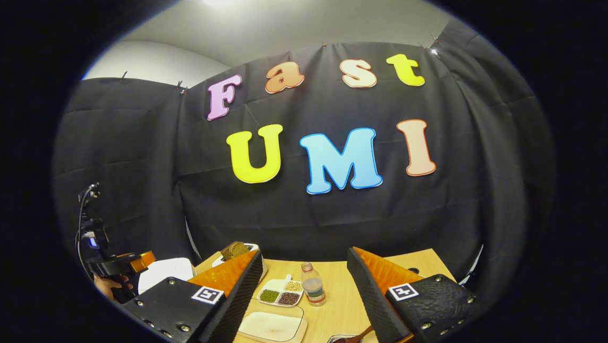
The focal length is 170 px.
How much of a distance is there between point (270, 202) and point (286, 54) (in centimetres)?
100.1

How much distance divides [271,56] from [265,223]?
1128 millimetres

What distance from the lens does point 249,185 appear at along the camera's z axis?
82.7 centimetres

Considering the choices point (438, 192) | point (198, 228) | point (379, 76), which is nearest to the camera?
point (438, 192)

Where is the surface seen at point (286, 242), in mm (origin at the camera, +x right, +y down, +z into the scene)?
(-86, 393, 778)

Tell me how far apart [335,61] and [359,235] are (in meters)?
1.03

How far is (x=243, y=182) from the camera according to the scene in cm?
83.4

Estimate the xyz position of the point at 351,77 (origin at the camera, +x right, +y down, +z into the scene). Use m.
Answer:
(0.244, -0.562, 0.747)

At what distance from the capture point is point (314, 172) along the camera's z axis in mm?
767

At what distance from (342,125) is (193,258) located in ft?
4.24

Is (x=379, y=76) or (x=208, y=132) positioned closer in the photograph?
(x=379, y=76)

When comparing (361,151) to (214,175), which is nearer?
(361,151)

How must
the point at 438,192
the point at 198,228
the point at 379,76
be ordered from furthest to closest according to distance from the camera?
the point at 198,228, the point at 379,76, the point at 438,192

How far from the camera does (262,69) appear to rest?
2.789ft

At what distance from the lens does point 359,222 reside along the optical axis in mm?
706

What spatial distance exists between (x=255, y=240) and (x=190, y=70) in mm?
2417

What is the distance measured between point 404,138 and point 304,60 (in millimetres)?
737

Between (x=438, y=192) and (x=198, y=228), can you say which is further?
(x=198, y=228)

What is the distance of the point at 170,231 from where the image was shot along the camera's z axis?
80.8 centimetres

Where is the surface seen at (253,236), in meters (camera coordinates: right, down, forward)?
(-0.266, 0.383, 0.817)

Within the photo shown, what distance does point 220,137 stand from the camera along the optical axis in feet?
2.85

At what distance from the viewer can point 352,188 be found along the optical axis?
0.72 m

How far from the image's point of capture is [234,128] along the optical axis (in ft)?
2.81
